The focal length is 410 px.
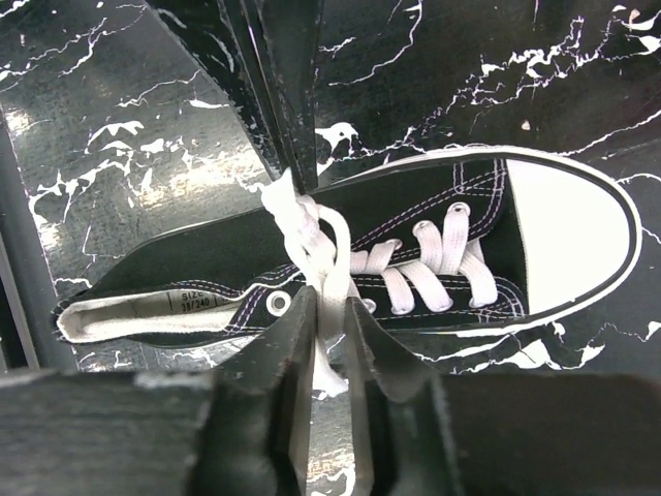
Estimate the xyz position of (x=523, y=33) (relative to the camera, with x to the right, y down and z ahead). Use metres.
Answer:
(0.100, -0.116, 0.212)

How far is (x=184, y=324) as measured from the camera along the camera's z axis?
170 mm

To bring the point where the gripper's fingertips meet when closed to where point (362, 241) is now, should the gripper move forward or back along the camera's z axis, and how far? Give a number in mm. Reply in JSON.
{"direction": "forward", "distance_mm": 34}

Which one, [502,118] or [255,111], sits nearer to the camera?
[255,111]

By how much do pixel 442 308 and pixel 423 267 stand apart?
19 millimetres

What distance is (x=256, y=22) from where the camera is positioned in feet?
0.244

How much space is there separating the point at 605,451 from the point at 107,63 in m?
0.291

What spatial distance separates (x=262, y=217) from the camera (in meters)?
0.199

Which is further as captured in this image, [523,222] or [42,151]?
[42,151]

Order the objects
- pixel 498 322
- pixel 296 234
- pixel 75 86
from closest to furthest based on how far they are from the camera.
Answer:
pixel 296 234 < pixel 498 322 < pixel 75 86

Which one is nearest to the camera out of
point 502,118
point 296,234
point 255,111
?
point 255,111

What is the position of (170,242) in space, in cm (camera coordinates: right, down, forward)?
(-8.2, -0.5, 20.1)

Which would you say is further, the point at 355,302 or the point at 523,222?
the point at 523,222

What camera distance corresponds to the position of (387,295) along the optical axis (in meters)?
0.158

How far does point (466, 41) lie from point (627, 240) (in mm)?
129

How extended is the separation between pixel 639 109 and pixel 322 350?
0.204 meters

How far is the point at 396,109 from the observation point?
0.220 meters

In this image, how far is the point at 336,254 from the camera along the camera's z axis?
0.465 ft

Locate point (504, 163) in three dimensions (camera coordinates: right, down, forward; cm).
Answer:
(7.6, -4.0, 18.0)

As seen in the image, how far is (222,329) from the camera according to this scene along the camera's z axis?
16.1 cm

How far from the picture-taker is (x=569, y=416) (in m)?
0.032

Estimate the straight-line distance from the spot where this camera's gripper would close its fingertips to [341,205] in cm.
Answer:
6.0

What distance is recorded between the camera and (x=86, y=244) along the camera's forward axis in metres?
0.242

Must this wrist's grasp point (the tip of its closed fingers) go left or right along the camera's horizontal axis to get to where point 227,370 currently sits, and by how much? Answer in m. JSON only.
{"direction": "left", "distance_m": 0.019}

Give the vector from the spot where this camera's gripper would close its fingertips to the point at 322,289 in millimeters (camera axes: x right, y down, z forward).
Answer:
(-2, -6, -7)

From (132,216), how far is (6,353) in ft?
0.388

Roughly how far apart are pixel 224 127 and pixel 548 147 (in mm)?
178
